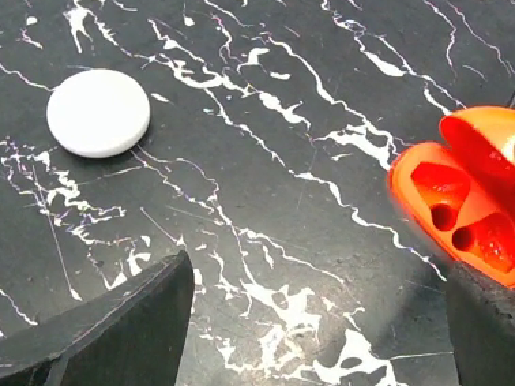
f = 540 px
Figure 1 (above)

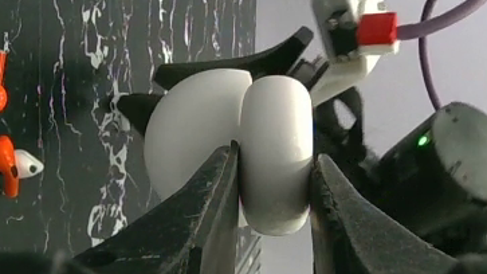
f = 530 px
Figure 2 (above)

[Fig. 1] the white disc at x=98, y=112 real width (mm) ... 50
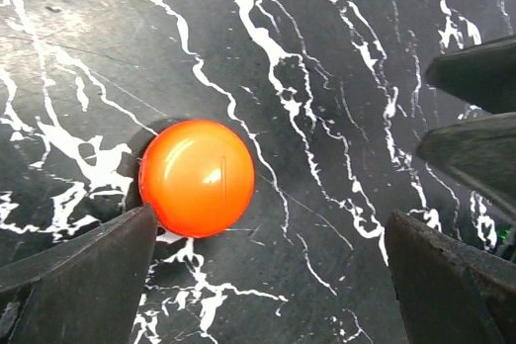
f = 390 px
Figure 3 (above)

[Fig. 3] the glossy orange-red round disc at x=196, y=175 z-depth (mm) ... 153
